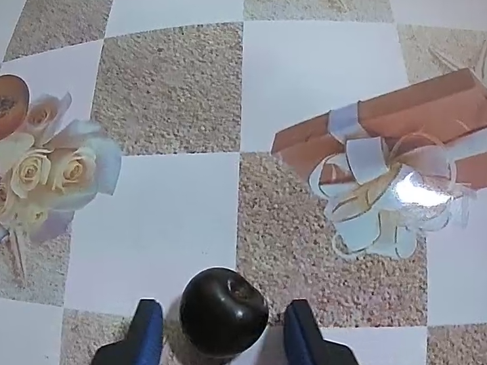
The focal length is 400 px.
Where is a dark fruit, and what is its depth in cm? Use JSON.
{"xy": [222, 308], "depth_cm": 11.3}
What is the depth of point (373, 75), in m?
0.14
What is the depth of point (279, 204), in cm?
13.8
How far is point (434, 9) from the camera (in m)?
0.15
